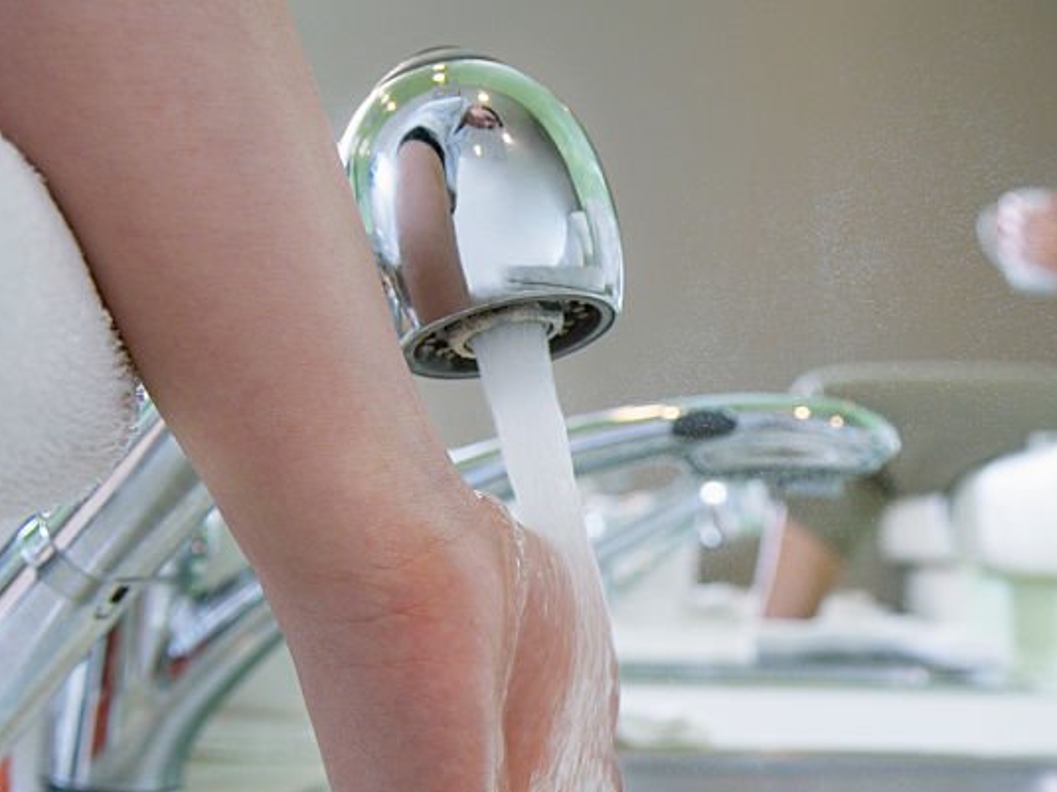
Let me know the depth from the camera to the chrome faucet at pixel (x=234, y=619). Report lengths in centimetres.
76.3
